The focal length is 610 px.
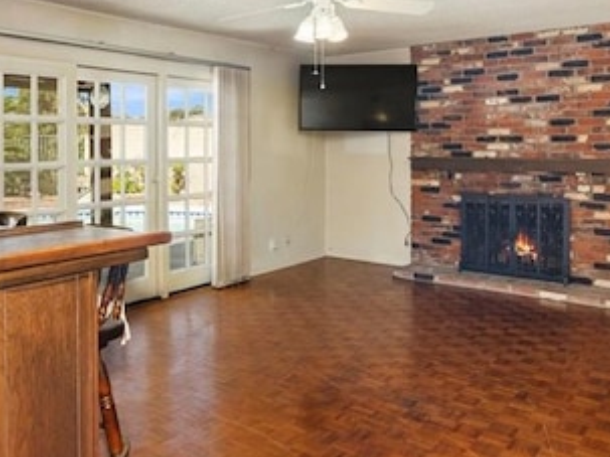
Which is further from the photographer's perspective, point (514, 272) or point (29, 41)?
point (514, 272)

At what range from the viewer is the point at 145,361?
373 cm

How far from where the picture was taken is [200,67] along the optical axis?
544 cm

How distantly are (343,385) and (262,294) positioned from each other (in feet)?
6.89

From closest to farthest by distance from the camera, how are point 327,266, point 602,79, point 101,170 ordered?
point 101,170
point 602,79
point 327,266

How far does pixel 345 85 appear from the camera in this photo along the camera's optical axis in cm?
646

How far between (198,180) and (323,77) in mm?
1857

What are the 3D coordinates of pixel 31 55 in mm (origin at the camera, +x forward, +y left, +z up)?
(3932, 1920, 1212)

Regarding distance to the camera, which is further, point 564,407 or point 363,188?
point 363,188

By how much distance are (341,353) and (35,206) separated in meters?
2.31

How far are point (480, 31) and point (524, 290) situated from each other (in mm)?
2378

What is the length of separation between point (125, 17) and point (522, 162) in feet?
12.7

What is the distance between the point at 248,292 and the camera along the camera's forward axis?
18.4 ft

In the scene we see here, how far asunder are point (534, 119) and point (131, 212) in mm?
3829

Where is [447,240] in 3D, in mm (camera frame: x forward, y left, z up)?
(6557, -1409, -92)

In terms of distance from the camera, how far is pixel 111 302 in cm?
217

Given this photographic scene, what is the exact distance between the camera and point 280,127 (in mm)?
6528

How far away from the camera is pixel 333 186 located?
7.30 m

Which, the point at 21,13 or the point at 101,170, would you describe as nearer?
the point at 21,13

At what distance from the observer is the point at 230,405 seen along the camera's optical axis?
3.19 metres

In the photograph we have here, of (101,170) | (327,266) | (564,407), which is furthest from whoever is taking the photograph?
(327,266)

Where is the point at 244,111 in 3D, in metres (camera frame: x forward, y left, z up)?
(5.82, 0.60, 1.14)

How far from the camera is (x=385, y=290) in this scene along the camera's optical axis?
5.86 metres
